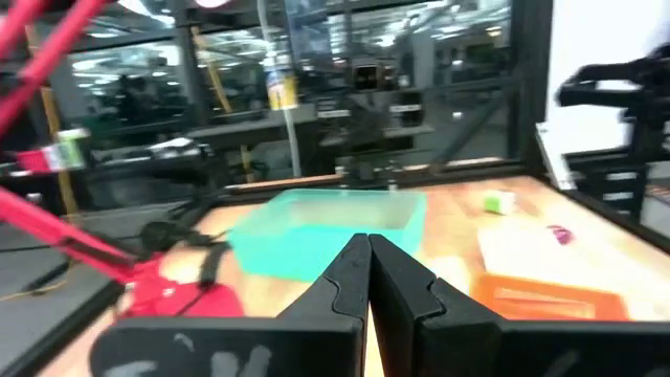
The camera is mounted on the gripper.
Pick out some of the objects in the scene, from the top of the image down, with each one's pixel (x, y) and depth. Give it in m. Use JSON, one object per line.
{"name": "green and white block", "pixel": [68, 139], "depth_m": 1.925}
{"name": "green and white block", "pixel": [500, 202], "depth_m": 0.562}
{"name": "turquoise plastic bin", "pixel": [297, 234], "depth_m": 0.592}
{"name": "purple object", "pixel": [561, 234], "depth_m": 0.468}
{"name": "white cutting board", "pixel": [512, 248], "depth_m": 0.416}
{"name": "orange plastic tray", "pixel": [511, 297], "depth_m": 0.310}

